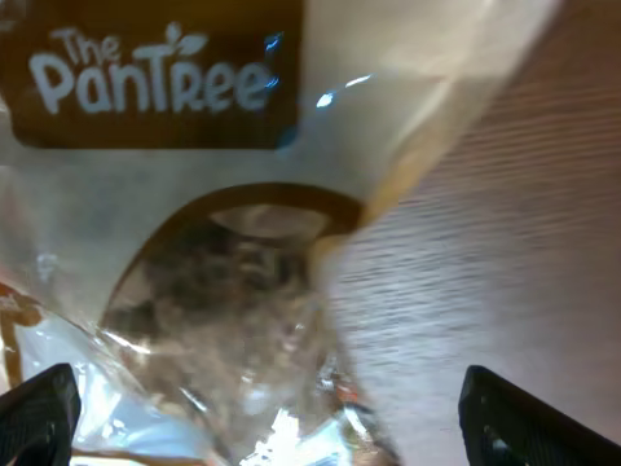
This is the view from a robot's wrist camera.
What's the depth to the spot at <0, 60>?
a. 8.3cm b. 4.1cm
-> a. 8.3cm
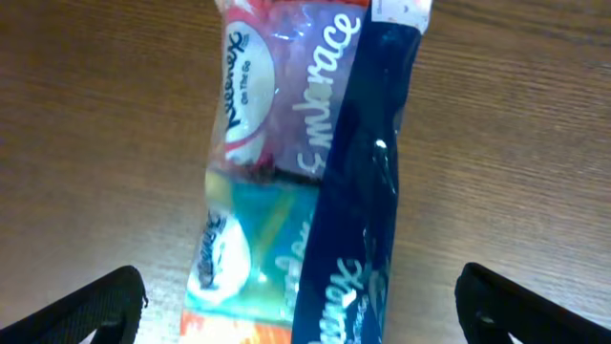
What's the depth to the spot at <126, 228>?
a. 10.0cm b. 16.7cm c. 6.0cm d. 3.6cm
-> b. 16.7cm
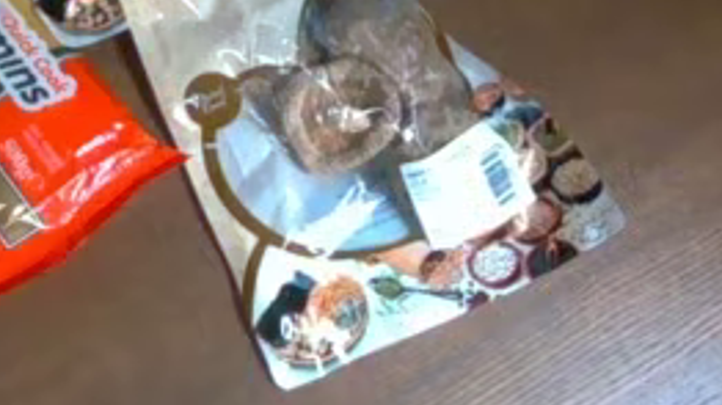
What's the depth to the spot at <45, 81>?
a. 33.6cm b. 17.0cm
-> a. 33.6cm
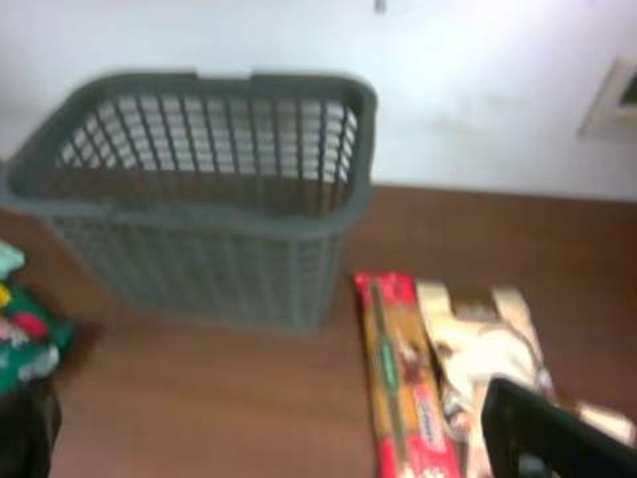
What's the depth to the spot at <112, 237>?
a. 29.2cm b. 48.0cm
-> b. 48.0cm
